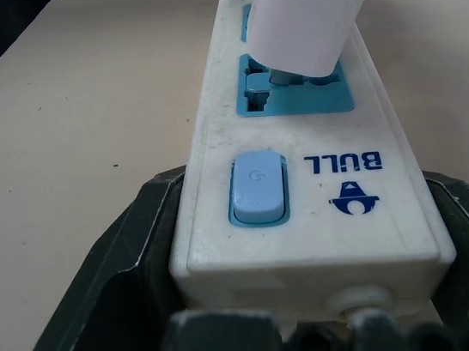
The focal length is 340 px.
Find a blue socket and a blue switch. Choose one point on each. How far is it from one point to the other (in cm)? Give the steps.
Blue socket: at (295, 90), depth: about 9.3 cm
Blue switch: at (258, 189), depth: about 6.9 cm
Difference across the image: about 2.6 cm
Depth difference = 9.3 - 6.9 = 2.4 cm
Distance = sqrt(difference across the image^2 + depth difference^2) = sqrt(2.6^2 + 2.4^2) = 3.5 cm
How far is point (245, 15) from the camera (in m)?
0.132
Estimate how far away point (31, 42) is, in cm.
19.1
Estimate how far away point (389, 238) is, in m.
0.064
